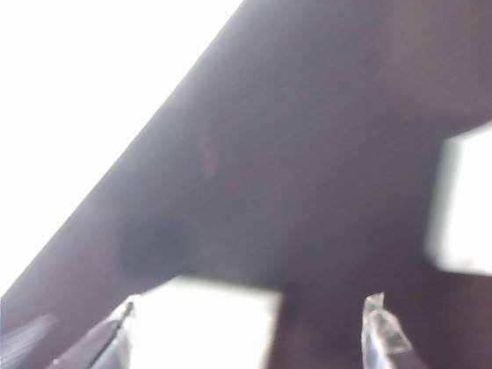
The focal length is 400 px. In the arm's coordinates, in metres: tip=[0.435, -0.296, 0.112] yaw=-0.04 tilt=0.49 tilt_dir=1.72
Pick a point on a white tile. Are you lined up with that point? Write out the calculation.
White tile: at (211, 321)
Spot straight below the gripper: (280, 251)
Gap right in the picture ≈ -0.028 m
Gap up in the picture ≈ -0.030 m
Picture right, in the arm's axes = (cos(yaw), sin(yaw)) = (cos(-0.04), sin(-0.04)) = (0.999, -0.040)
Picture up, in the arm's axes = (-sin(yaw), cos(yaw)) = (0.040, 0.999)
Move = gap right × picture right + gap up × picture up = -0.028 × (0.999, -0.040) + (-0.030) × (0.040, 0.999) = (-0.029, -0.029) m
New position = tip + move = (0.435, -0.296) + (-0.029, -0.029) = (0.406, -0.325) m
Distance to move = √((-0.029)² + (-0.029)²) = 0.041 m
Lined up (within 0.02 m)? 0.041 ≥ 0.02, so no
